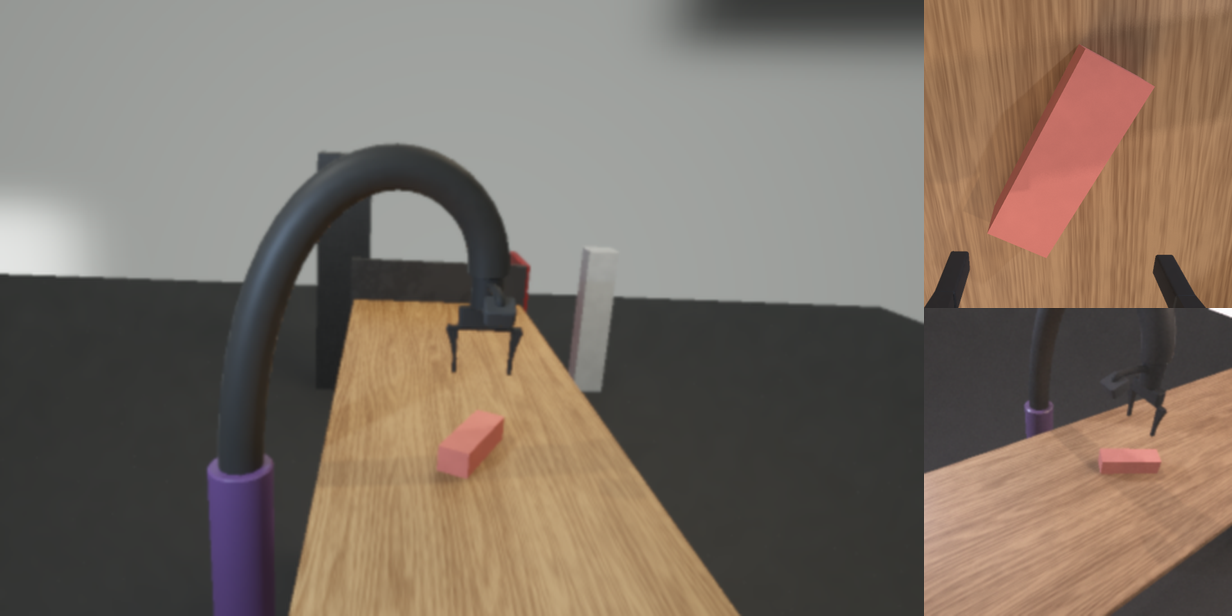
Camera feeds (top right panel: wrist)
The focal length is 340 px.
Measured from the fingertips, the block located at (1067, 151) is 0.100 meters away.
